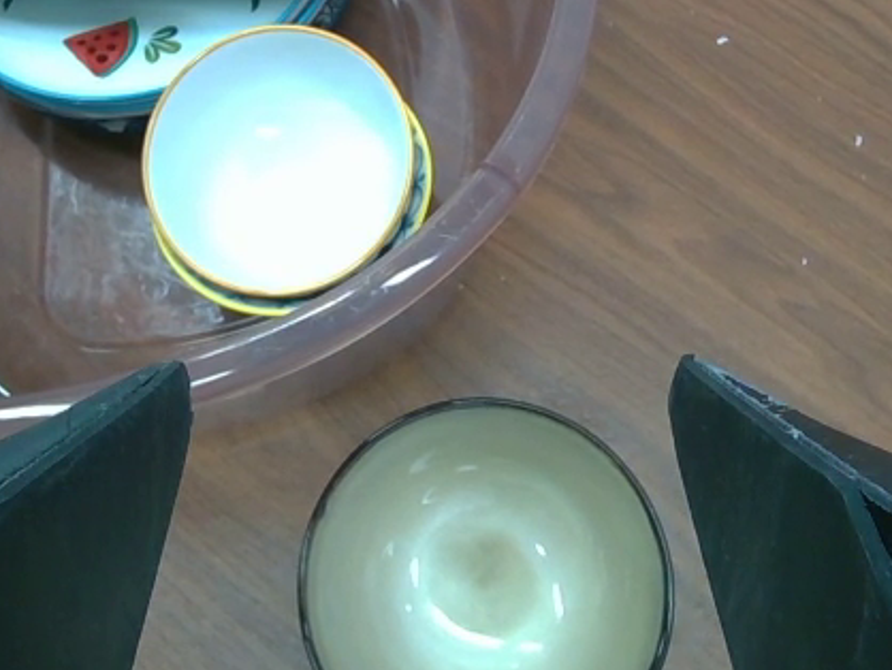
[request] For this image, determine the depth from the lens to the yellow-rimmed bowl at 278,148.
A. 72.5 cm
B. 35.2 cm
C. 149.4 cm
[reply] B. 35.2 cm
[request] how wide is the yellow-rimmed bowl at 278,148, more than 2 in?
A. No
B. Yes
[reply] B. Yes
